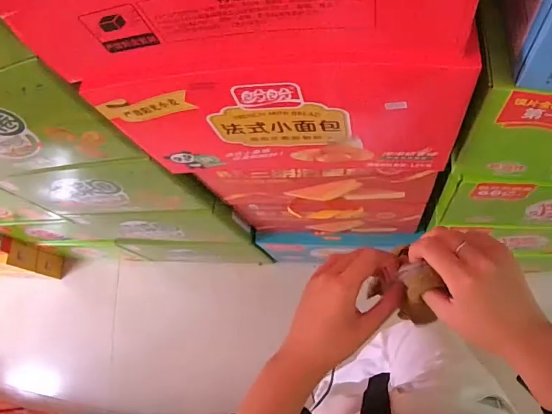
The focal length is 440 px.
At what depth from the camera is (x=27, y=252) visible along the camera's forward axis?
1.29 metres

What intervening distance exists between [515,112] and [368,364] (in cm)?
63.2

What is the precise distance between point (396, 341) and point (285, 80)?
1.872 ft

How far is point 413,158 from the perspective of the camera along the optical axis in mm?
529

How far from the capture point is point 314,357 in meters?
0.34

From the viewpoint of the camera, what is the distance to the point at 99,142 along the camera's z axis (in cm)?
58.7

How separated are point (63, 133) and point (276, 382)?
0.44 meters

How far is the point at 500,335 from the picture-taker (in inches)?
11.18

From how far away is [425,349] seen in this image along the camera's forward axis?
2.146 ft

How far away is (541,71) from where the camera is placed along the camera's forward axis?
1.111 ft

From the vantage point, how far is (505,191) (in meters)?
0.61

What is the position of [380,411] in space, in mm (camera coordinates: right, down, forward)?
(101, 205, 397)

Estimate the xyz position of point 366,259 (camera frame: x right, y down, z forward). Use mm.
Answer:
(72, 42, 345)

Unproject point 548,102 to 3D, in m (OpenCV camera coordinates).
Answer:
(0.270, -0.117, 0.377)

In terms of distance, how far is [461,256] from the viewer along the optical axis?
0.964 ft
